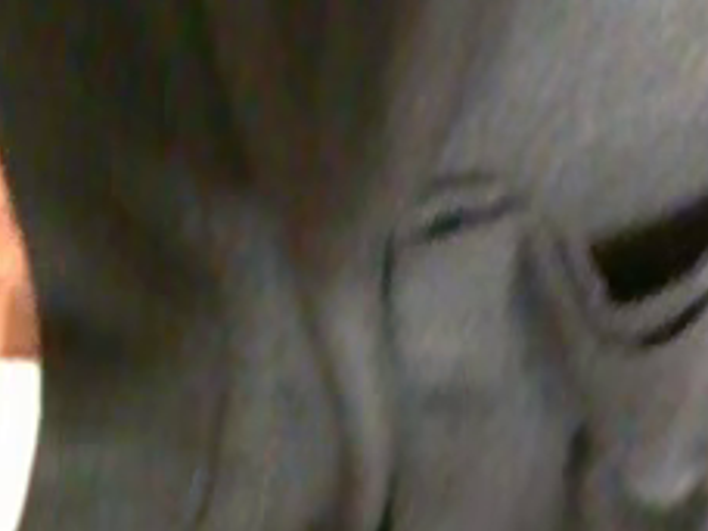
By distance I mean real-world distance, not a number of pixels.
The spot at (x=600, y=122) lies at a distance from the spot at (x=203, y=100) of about 4.1 cm.
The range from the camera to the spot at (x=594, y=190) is 11.1 cm.
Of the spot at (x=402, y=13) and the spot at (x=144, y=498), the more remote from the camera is the spot at (x=144, y=498).
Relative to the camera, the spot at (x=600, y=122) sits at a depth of 10.8 cm.
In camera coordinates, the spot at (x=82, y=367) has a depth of 12.0 cm.
